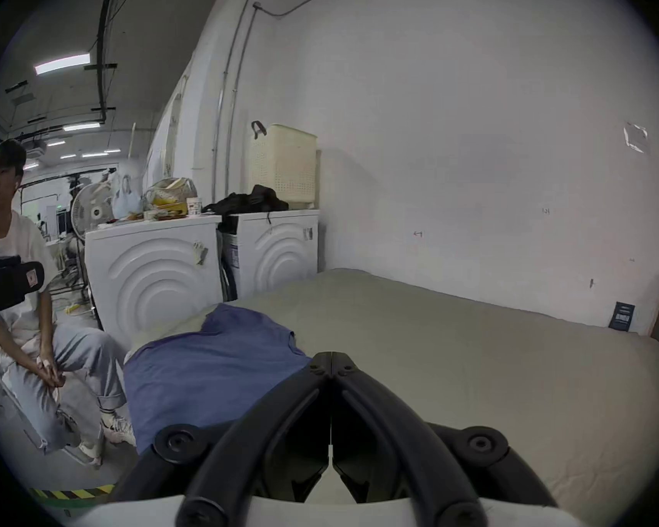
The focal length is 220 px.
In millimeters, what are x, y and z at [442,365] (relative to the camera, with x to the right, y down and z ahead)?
(287, 263, 472)

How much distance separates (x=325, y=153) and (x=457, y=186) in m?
0.886

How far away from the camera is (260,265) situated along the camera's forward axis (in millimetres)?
1048

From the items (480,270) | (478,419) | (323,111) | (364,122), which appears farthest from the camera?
(323,111)

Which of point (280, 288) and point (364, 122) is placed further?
point (364, 122)

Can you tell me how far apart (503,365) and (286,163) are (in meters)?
1.320

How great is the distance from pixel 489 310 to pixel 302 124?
170.6 centimetres

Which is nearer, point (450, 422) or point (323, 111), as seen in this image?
point (450, 422)

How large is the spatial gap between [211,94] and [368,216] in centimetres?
165.0

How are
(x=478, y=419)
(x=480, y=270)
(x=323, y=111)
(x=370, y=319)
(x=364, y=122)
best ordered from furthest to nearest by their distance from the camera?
(x=323, y=111) > (x=364, y=122) > (x=480, y=270) > (x=370, y=319) > (x=478, y=419)

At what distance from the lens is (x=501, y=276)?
826 mm

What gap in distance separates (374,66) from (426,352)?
1555 mm

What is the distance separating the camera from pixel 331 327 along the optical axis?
673mm

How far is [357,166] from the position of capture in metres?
1.242

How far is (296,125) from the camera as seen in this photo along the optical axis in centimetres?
150.2

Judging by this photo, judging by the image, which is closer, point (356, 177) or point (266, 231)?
point (266, 231)

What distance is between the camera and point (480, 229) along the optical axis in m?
0.864

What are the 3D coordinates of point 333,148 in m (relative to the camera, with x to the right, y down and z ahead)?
(0.024, -0.761, 1.321)

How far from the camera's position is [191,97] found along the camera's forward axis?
54.65 inches

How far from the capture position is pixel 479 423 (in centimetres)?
28.1

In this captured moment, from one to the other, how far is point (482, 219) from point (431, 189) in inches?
11.67

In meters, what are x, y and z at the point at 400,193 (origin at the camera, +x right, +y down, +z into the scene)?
(0.382, -0.377, 1.101)

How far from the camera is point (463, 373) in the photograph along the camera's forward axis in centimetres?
43.0
